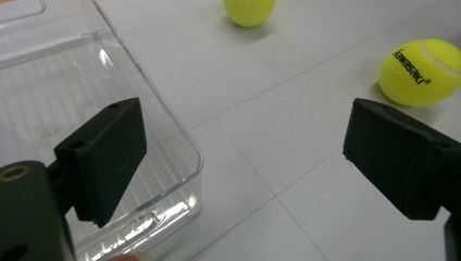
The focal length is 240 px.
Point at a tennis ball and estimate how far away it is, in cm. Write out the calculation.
Location: (420, 77)
Edges: (420, 39), (420, 106)
Apparent size = 106 - 39 = 67 px
True size ~ 6.4 cm
Depth = focal length * true size / apparent size = 240 * 6.4 / 67 = 22.9 cm
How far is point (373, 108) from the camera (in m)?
0.084
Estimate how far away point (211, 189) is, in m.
0.186
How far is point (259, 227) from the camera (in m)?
0.174
